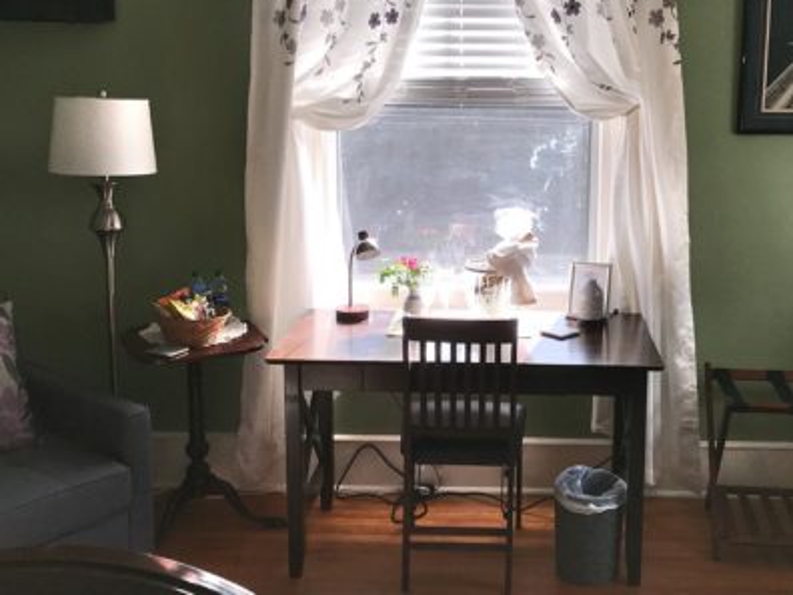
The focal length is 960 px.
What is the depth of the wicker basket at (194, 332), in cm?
288.6
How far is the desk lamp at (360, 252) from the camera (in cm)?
311.3
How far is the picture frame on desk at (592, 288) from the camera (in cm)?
308.6
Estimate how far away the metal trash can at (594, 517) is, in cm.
281.6
